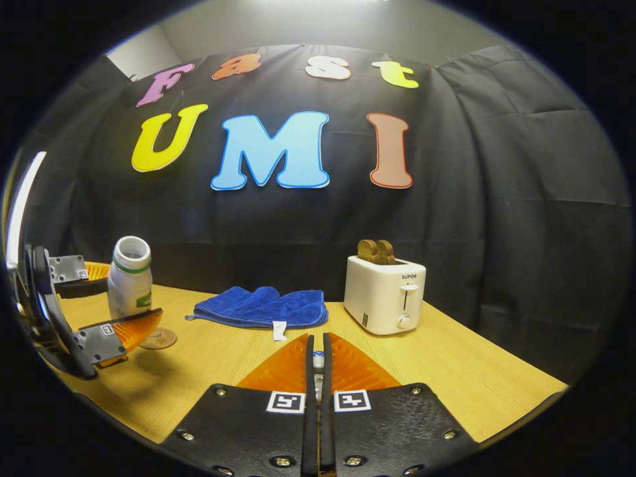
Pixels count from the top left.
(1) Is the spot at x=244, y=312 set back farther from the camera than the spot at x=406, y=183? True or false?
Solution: false
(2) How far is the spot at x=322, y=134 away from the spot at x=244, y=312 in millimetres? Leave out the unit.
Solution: 628
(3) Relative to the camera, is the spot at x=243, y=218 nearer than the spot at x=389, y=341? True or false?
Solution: false
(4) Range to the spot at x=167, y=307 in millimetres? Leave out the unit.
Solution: 446
